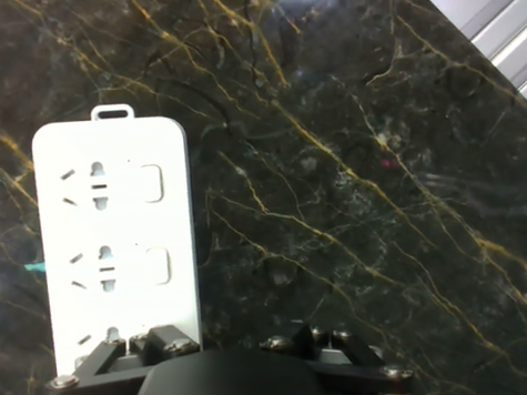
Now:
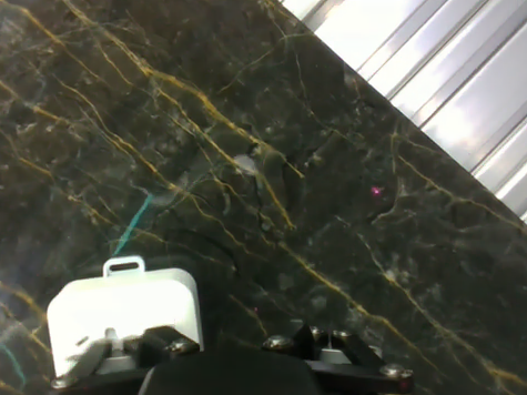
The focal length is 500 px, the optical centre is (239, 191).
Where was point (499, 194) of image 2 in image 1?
[495, 61]
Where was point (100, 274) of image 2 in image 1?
[88, 119]
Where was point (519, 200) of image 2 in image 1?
[516, 68]
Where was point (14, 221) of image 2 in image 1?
[1, 62]
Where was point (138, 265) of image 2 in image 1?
[127, 113]
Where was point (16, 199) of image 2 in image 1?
[3, 38]
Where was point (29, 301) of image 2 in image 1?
[14, 147]
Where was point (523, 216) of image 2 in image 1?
[517, 85]
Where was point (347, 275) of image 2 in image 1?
[340, 137]
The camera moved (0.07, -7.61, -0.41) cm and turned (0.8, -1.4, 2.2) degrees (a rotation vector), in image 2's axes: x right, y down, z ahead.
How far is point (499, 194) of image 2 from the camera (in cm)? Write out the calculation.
In image 1: (495, 61)
Lens distortion: small
With the camera's turn undone = (495, 61) rotated by (-0.8, 1.4, -2.2) degrees = (505, 57)
Disparity in y = 57 − 194 = -137 px
Pixels from centre = 57 − 191 = -134 px
Depth = (focal length × move down − pixels from centre × move ahead) / disparity = (500 × (-7.61) − (-134) × (-0.41)) / (-137) = (-3805 − 54.94) / (-137) = -3859.94 / (-137) = 28.2 cm
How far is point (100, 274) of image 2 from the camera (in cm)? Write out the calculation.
In image 1: (88, 119)
Lens distortion: small
With the camera's turn undone = (88, 119) rotated by (-0.8, 1.4, -2.2) degrees = (99, 132)
Disparity in y = 132 − 274 = -142 px
Pixels from centre = 132 − 191 = -59 px
Depth = (focal length × move down − pixels from centre × move ahead) / disparity = (500 × (-7.61) − (-59) × (-0.41)) / (-142) = (-3805 − 24.19) / (-142) = -3829.19 / (-142) = 27.0 cm
